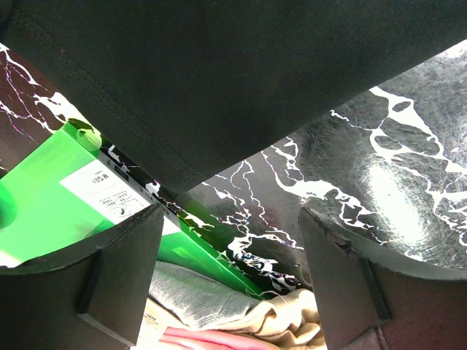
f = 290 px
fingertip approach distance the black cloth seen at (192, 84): 1.5 inches.
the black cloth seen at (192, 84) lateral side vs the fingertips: Left.
